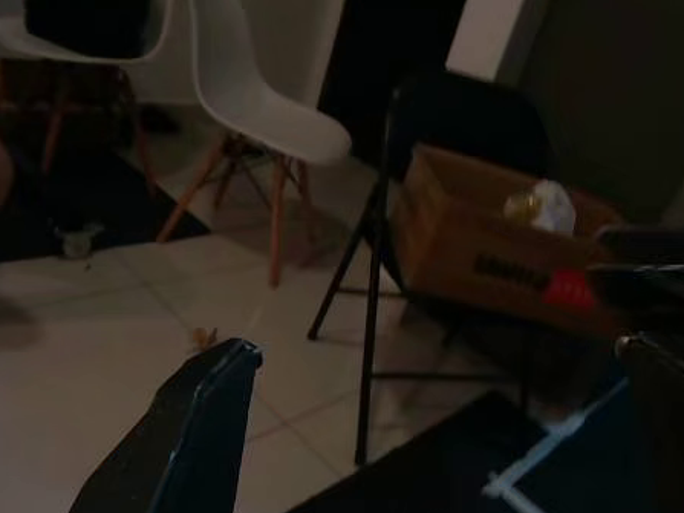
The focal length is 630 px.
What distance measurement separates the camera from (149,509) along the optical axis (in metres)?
0.069

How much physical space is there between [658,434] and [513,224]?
3.016ft

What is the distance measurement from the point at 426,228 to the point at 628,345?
89.3cm

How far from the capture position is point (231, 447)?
0.089m

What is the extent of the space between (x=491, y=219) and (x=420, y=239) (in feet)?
0.394

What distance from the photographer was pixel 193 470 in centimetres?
7.7

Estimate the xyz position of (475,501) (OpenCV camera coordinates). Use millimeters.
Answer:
(236, 434, 1076)

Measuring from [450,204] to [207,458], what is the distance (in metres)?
0.898

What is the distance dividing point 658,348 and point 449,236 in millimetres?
890

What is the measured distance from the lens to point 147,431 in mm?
82

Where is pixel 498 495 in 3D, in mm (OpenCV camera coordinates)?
(285, 436, 1105)

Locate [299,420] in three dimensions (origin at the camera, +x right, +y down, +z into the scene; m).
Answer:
(-0.079, 0.306, 1.171)

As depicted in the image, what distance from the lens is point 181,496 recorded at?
0.242 feet

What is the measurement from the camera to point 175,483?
7.3 cm

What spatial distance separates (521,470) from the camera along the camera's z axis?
3.857ft

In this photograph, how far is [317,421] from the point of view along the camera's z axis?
3.859 ft

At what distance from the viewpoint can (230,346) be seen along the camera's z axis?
102 mm
